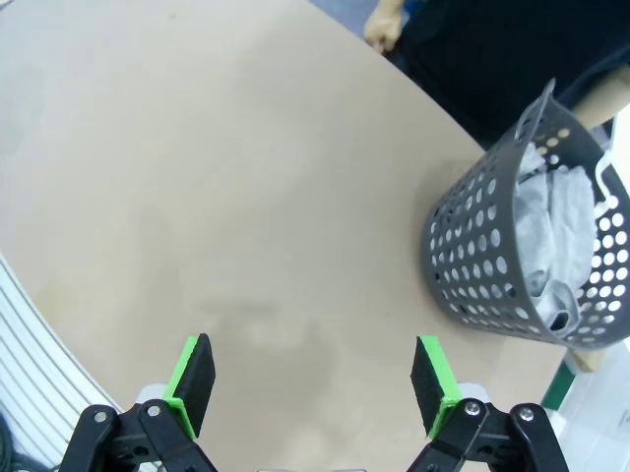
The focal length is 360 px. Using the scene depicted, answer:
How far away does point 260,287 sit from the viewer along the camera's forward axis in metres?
0.389

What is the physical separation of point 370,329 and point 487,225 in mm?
192

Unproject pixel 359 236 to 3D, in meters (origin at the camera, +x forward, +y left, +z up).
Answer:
(0.426, -0.054, 0.012)

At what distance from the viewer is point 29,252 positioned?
13.10 inches

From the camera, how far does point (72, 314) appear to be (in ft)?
1.097

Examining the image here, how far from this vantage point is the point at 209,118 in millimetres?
414

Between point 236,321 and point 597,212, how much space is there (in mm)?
446

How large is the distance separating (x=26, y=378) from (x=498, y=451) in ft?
2.075

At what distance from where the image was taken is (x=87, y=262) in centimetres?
35.0

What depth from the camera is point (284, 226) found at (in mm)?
408

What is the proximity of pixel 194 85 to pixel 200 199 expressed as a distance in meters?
0.162

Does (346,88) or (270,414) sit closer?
(270,414)

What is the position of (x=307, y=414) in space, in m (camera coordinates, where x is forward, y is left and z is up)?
(0.372, 0.008, -0.190)

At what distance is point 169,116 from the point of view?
40.3 cm

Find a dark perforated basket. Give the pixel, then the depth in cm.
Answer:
(492,247), 27.2 cm

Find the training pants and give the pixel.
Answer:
[556, 231]

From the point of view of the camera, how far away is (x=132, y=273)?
1.181 feet

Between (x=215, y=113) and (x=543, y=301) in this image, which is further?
(x=215, y=113)
